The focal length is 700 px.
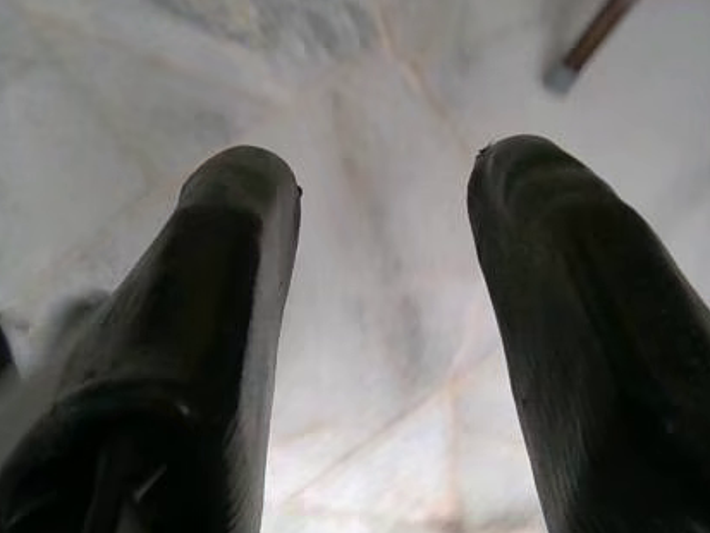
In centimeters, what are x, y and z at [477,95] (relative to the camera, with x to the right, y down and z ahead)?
(11.2, -16.0, 64.4)

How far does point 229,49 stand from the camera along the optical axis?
2.044ft

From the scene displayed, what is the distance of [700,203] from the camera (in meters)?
0.677

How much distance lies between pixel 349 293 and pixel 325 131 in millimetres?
151

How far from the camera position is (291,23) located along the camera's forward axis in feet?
2.052

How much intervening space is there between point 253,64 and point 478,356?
1.124 ft

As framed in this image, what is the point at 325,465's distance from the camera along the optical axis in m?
0.663

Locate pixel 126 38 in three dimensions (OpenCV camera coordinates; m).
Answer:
(-0.206, -0.204, 0.615)

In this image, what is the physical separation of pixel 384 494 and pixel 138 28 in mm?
485

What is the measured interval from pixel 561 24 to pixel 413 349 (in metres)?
0.336

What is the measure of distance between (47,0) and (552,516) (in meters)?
0.654

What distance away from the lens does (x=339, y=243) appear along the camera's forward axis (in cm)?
64.6

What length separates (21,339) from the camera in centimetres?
63.0

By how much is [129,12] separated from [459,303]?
40.1cm

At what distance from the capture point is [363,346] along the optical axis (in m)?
0.657

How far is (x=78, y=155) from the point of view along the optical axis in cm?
62.0

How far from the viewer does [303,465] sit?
661 mm

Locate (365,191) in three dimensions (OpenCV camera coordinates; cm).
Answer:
(0.8, -7.0, 64.3)
